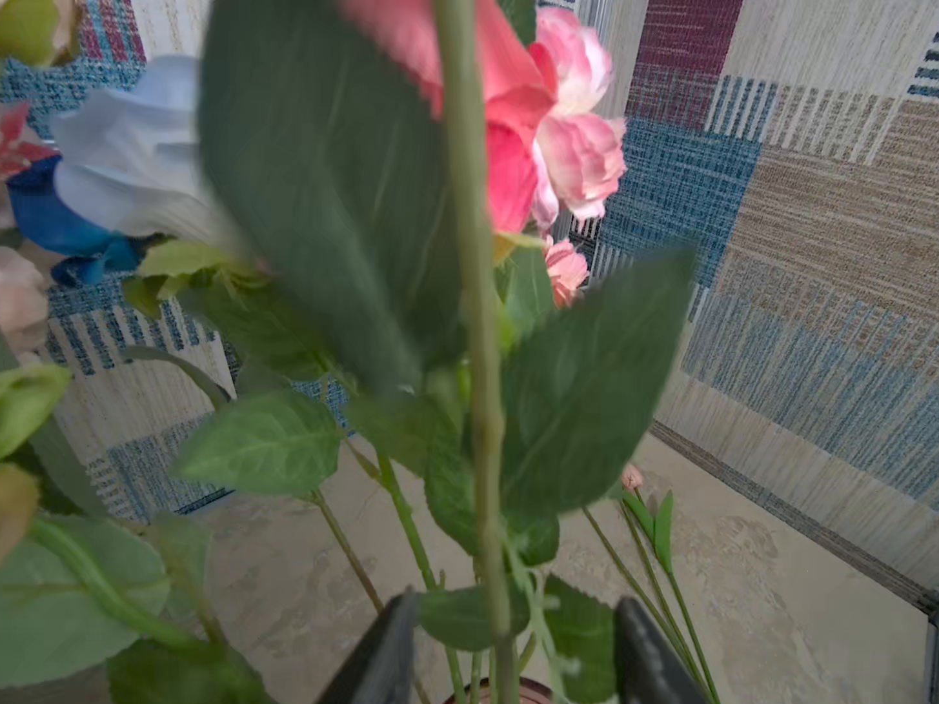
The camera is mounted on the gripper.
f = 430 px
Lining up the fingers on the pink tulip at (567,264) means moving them 3cm right and 4cm up.
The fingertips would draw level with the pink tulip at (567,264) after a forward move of 13cm.
